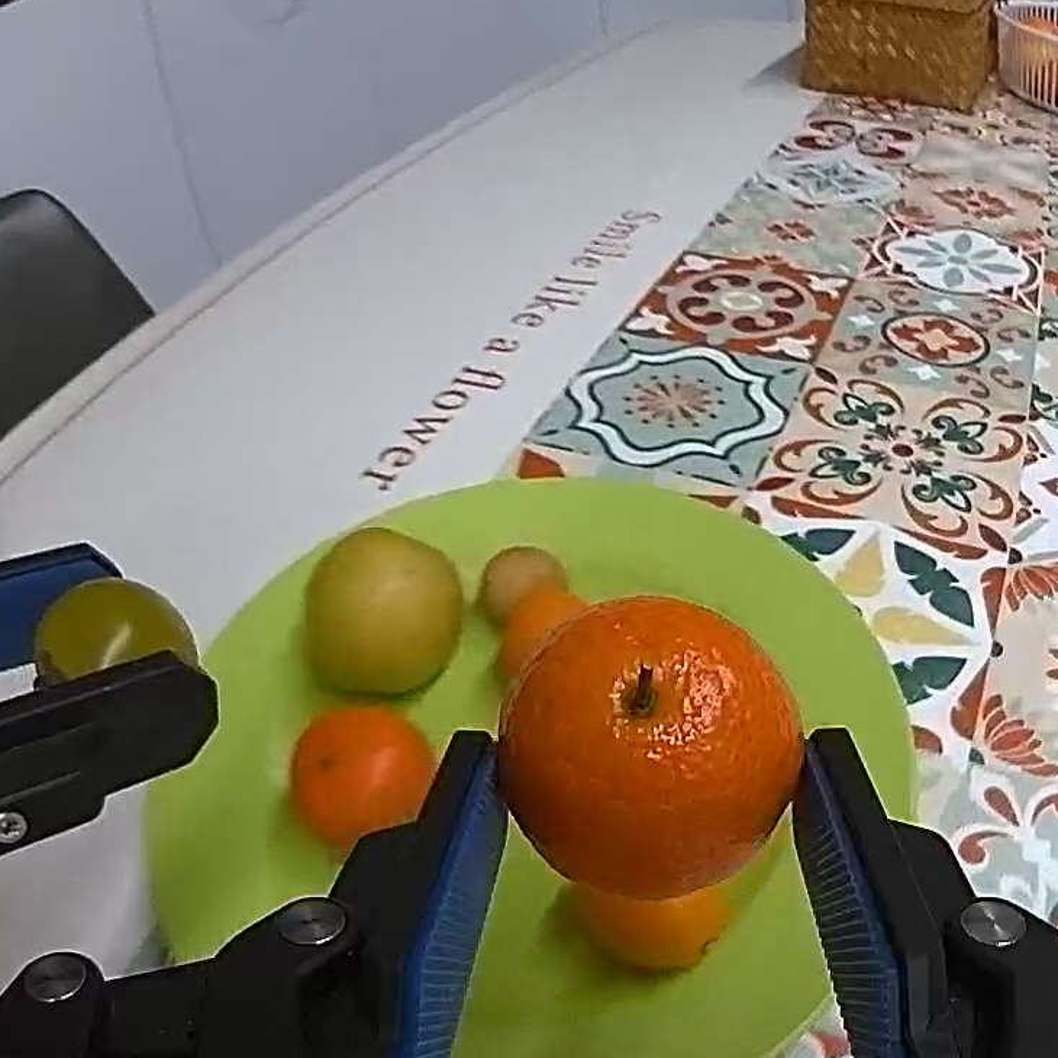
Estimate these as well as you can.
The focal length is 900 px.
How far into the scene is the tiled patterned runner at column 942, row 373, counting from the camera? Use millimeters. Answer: Roughly 383 millimeters from the viewpoint.
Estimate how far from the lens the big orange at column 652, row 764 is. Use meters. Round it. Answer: It's 0.10 meters away.
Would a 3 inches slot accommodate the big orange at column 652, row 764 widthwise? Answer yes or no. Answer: Yes
